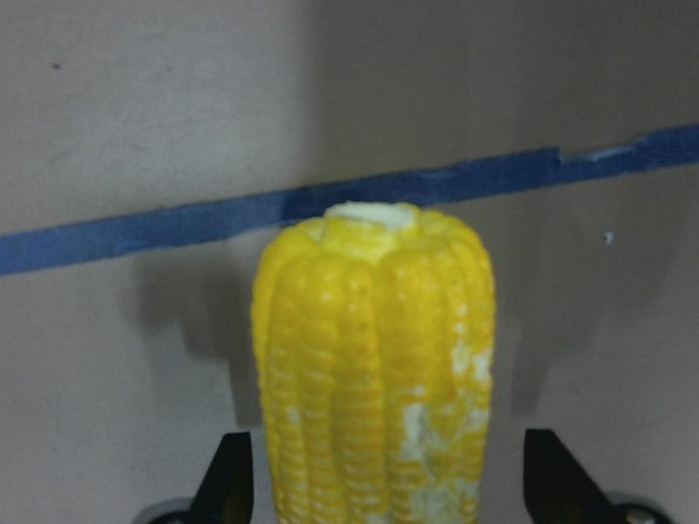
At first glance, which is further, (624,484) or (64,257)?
(624,484)

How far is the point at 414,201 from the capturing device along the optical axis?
0.489ft

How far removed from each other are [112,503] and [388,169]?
141 mm

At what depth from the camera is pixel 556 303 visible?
0.163 metres

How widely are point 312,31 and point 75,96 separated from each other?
0.058 metres

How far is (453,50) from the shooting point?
0.133 metres

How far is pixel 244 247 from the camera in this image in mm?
151

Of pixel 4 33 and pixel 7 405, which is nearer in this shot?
pixel 4 33

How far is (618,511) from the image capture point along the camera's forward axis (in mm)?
114

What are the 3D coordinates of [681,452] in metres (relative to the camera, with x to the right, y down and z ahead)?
(0.114, 0.066, 0.192)

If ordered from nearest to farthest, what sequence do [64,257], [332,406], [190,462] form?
[332,406] → [64,257] → [190,462]

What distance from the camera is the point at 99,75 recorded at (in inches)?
5.09

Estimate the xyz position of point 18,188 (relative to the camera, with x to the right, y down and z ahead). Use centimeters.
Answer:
(-8.3, -1.8, 13.8)

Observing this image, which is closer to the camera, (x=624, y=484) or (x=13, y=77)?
(x=13, y=77)

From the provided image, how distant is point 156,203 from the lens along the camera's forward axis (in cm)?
14.3

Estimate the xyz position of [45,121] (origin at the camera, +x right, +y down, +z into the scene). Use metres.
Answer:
(-0.073, -0.034, 0.133)

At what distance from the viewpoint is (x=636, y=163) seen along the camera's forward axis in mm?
148

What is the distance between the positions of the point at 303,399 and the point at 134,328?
0.202 feet

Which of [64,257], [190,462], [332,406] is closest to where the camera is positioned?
[332,406]

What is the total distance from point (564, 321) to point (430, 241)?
68 millimetres

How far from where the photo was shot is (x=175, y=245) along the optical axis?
0.486 feet

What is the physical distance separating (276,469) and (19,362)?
0.082m

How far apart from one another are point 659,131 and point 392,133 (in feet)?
0.231
